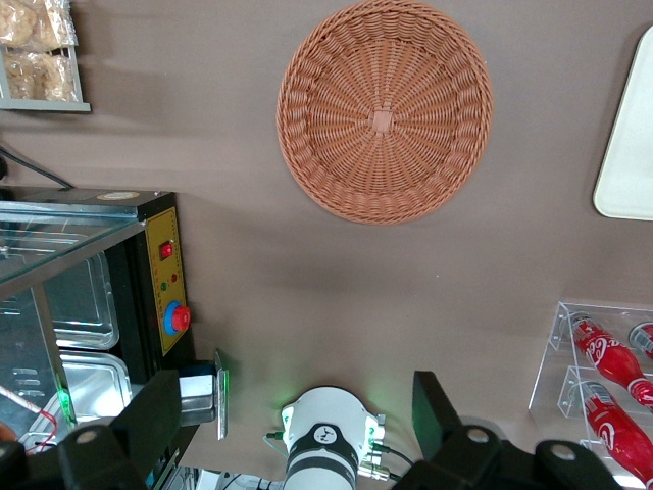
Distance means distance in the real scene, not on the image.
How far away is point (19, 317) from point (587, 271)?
2.538 ft

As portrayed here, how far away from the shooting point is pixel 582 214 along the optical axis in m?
0.602

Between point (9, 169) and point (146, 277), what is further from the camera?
point (9, 169)

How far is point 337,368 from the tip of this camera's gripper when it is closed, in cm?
60.2

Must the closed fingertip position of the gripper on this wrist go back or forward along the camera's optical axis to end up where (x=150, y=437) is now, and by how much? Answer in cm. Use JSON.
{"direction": "back", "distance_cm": 4.0}

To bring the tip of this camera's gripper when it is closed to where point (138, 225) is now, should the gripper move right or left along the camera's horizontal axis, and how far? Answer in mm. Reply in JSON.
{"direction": "left", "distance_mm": 255}

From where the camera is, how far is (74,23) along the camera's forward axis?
1.947 ft

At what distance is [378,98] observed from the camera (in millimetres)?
573

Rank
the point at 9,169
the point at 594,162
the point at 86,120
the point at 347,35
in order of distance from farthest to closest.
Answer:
the point at 9,169
the point at 86,120
the point at 594,162
the point at 347,35

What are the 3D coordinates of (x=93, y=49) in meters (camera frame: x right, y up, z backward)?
(-0.361, 0.307, -0.602)

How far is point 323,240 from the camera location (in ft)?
2.172

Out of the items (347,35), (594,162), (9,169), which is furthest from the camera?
(9,169)

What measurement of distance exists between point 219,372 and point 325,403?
197 mm

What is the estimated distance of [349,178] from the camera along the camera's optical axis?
0.610m

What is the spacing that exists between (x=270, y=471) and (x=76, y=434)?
854 millimetres

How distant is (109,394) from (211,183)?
1.308 ft

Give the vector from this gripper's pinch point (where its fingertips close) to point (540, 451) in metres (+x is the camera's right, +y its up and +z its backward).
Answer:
(0.064, 0.003, 0.066)

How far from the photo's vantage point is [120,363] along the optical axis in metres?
0.643

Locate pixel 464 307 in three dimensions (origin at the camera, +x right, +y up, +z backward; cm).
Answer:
(23.1, -9.8, -67.3)

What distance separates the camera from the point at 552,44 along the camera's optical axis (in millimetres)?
535

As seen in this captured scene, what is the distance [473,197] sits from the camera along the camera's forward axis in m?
0.612

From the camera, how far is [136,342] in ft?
2.004

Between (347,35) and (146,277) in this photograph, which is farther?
(146,277)

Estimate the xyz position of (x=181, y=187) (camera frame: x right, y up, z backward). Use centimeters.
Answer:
(-24.7, 10.5, -65.9)

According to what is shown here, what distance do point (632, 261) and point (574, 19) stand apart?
368 mm

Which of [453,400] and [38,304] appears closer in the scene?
[38,304]

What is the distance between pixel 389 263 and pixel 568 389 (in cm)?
35.2
